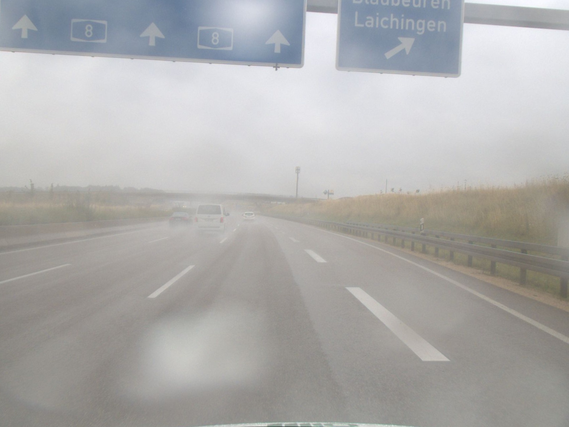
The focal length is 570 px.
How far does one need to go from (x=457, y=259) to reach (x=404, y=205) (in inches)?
128

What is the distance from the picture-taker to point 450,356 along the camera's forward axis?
20.4ft

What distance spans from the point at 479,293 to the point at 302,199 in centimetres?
787

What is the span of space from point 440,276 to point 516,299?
3607mm

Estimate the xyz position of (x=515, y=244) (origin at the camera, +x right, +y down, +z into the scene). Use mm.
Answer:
(9596, 1217, 23844)

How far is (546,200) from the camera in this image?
26582 mm

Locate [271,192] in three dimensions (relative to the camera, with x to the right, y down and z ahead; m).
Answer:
(-0.39, -0.63, 17.94)

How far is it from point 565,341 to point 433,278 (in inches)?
262

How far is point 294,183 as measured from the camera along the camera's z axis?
17.9 metres

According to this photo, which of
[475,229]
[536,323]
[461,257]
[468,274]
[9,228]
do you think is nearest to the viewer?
[536,323]

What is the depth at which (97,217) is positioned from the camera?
36.4 meters

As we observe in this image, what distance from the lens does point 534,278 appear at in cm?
1442

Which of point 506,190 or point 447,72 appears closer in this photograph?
point 447,72

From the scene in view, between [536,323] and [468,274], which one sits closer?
[536,323]

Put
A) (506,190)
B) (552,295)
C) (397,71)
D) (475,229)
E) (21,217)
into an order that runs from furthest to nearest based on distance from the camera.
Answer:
(506,190) → (475,229) → (21,217) → (397,71) → (552,295)

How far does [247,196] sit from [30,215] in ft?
47.0

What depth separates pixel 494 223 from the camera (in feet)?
91.2

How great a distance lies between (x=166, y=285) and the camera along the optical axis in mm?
11651

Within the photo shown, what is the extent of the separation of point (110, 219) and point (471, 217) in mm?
24253

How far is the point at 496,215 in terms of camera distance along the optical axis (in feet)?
94.7

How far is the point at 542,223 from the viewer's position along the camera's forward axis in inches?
930

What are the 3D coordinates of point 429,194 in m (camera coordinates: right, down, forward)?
(4.50, -0.56, 17.86)

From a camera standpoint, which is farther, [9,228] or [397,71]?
[9,228]
